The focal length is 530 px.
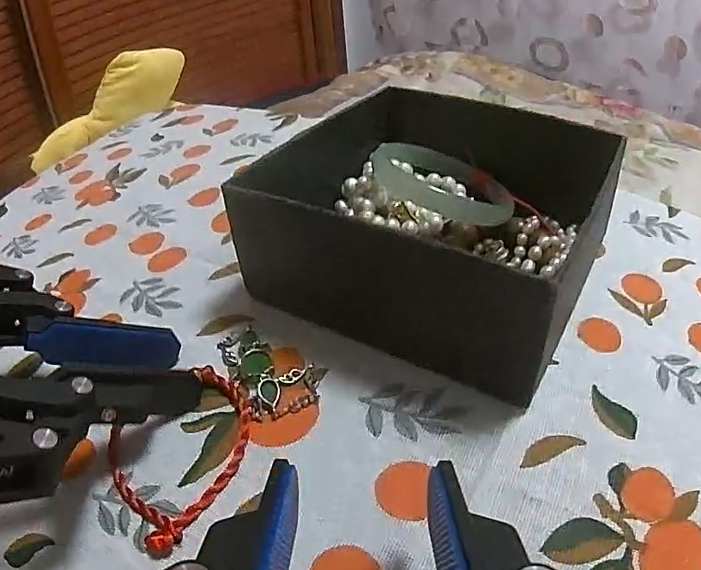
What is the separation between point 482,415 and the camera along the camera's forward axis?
0.174m

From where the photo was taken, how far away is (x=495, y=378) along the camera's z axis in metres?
0.172

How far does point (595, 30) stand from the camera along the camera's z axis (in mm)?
1677

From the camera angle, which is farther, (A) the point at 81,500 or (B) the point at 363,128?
(B) the point at 363,128

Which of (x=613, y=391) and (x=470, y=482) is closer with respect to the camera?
(x=470, y=482)

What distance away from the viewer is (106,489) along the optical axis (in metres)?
0.161

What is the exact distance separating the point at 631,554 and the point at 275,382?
0.453 ft

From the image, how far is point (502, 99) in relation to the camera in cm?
120.3

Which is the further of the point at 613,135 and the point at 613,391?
the point at 613,135

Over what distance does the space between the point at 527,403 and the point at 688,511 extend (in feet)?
0.226

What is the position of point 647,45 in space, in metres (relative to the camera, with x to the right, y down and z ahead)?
(1.074, -0.922, 1.588)

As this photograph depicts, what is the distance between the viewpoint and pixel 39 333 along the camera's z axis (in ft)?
0.533

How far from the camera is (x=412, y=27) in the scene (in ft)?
6.859

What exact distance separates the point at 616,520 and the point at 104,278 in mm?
256

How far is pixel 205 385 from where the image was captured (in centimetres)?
19.5

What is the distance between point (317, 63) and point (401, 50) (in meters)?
0.988

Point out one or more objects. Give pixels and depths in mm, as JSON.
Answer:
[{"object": "yellow plush toy", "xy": [117, 100], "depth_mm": 575}]

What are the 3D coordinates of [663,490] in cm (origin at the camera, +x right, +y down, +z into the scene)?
(10.3, 6.5, 14.2)
